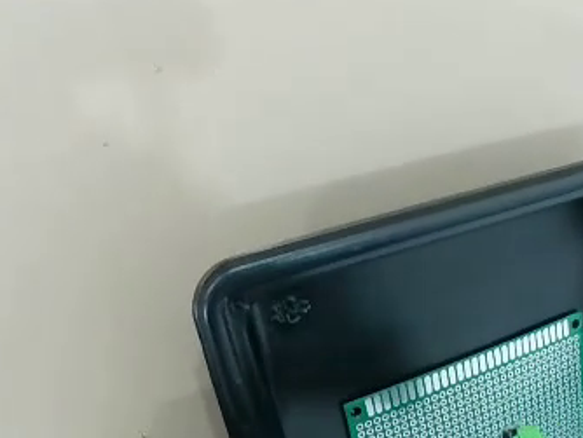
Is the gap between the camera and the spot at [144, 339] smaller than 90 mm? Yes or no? No
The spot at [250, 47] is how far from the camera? Approximately 138 mm
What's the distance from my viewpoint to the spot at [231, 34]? Approximately 137 mm
